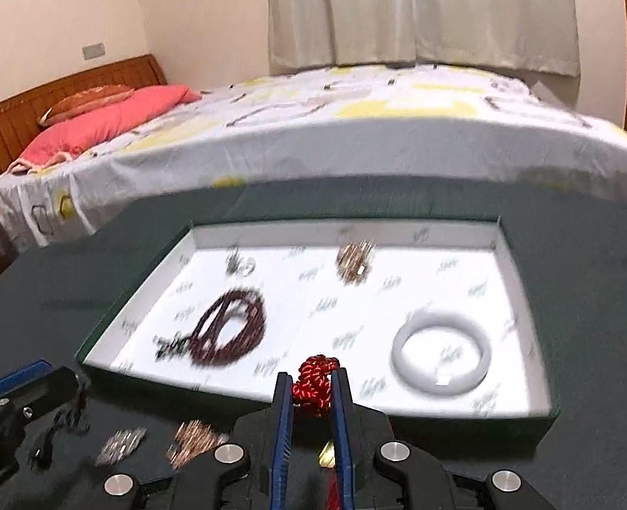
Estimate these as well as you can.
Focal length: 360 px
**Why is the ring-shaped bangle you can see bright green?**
It isn't green; it's whitish.

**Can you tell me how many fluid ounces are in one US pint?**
There are 16 US fluid ounces in one US pint.

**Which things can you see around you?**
I can see an open box, a pale bangle, a dark red beaded string, a red knotted ornament, some small metallic pieces, a bed, pillows and a curtain.

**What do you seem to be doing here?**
I seem to be sorting small jewellery and ornaments using an open box.

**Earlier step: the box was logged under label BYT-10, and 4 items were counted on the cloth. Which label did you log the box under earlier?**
The box was logged under label BYT-10.

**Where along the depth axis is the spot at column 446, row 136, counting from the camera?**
approx. 51.9 cm

